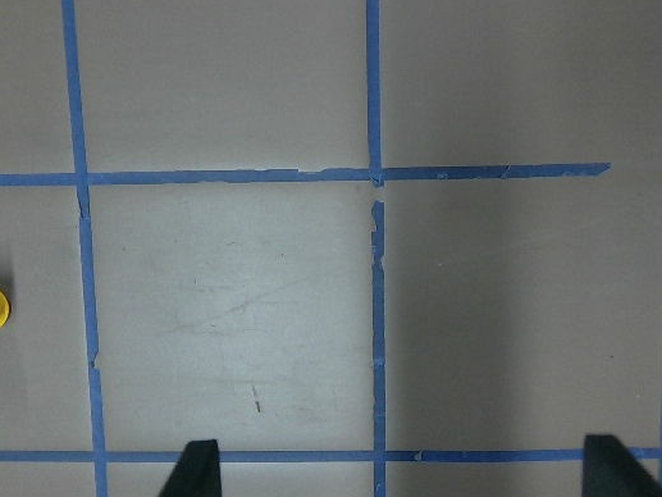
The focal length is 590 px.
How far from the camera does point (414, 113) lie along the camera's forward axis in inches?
18.40

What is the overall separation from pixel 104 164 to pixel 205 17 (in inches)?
5.65

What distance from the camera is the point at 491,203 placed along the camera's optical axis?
473 millimetres

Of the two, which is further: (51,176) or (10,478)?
(10,478)

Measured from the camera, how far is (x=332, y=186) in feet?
1.571

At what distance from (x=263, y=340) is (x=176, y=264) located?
0.313ft

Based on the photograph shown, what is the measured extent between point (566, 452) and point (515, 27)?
0.352 meters

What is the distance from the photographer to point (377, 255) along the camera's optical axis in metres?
0.485

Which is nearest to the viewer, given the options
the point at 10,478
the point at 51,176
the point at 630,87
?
the point at 630,87

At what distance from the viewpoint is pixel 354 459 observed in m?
0.510

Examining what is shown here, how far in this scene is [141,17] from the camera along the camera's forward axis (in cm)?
46.9

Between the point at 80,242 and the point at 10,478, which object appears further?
the point at 10,478

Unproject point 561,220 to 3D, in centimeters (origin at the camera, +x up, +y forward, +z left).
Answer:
(2.2, 47.2, -18.6)

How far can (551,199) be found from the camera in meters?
0.470

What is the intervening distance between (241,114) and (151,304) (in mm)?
174

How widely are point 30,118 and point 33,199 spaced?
0.214 ft

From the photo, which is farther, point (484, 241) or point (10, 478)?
point (10, 478)

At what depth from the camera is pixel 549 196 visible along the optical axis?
0.470 meters

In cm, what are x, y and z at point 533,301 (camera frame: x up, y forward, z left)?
(-4.4, 48.3, -16.6)

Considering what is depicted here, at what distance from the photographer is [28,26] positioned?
475 millimetres

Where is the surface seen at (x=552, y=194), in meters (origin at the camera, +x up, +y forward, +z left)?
(0.044, 0.470, -0.178)

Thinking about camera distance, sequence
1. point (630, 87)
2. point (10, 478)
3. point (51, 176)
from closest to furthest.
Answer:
1. point (630, 87)
2. point (51, 176)
3. point (10, 478)

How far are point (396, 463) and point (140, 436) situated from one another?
0.723 feet
